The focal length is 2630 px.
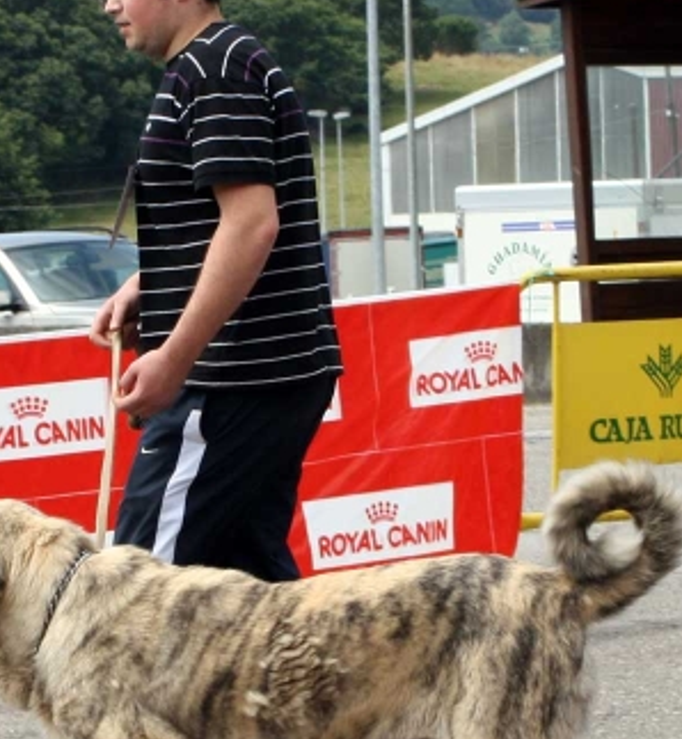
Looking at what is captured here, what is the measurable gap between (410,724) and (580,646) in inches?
14.6

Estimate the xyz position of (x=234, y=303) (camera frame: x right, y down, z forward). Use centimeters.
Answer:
(-22, -14, 554)

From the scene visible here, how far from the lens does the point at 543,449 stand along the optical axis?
15716mm

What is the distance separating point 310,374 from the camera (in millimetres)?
5819

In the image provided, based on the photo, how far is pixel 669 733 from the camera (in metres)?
8.06

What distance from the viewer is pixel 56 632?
17.3 feet

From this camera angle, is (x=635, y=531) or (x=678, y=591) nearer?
(x=635, y=531)

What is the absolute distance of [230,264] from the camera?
5.51 m

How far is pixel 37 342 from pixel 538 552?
3332mm

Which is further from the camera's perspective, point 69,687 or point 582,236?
point 582,236

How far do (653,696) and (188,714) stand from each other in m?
3.75

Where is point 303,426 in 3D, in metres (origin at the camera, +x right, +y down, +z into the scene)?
(-0.08, 0.13, 5.85)

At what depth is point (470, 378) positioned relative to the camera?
1040 centimetres

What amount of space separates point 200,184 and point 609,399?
5461 millimetres

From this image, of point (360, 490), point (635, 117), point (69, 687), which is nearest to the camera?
point (69, 687)

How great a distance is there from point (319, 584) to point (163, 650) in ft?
1.17

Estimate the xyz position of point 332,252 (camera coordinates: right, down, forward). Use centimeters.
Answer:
(-17, -239, 5409)

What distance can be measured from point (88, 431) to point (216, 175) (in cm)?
419

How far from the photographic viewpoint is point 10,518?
5.40 m

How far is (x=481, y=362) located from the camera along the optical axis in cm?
1041

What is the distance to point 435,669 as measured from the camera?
17.1 feet

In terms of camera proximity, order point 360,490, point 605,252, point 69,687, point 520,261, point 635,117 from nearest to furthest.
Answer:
point 69,687 < point 360,490 < point 605,252 < point 635,117 < point 520,261

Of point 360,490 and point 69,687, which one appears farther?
point 360,490
